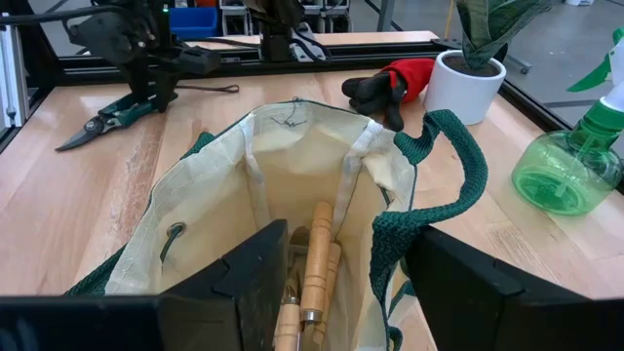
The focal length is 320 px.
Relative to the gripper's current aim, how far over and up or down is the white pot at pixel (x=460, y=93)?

191 mm right, 13 mm up

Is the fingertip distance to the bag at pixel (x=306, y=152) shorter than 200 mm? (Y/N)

Y

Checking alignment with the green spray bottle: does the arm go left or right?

right

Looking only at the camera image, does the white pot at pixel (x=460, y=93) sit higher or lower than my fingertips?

higher

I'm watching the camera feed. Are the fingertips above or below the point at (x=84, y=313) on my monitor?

above

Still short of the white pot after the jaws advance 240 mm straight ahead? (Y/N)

Y

